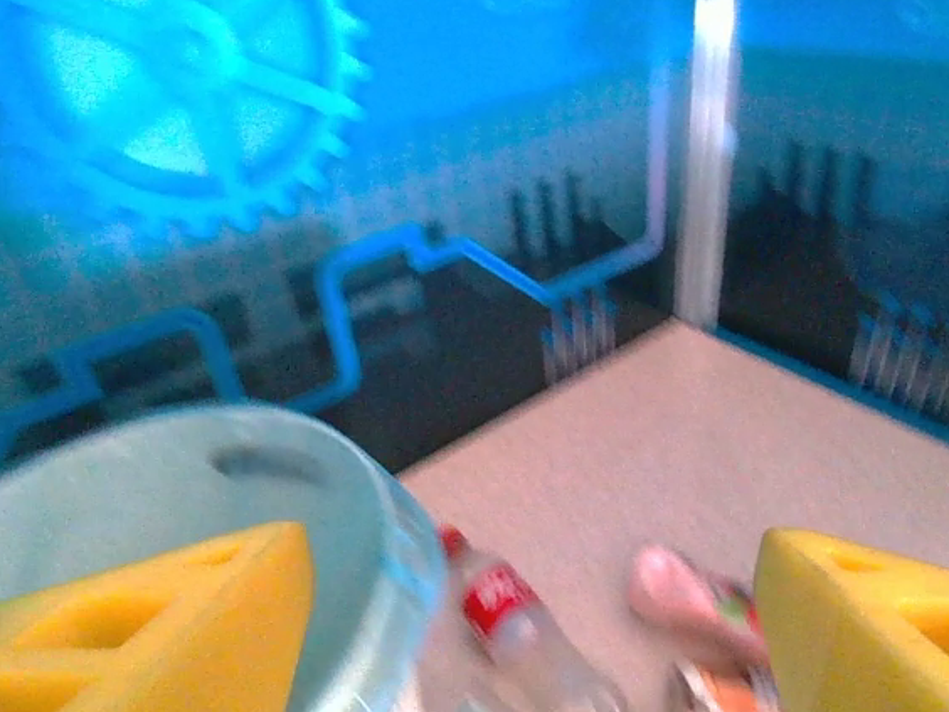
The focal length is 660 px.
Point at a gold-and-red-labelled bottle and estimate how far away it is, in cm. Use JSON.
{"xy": [515, 628], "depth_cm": 53.5}
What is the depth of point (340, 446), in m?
0.374
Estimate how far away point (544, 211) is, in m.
0.774
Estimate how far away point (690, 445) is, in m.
0.784
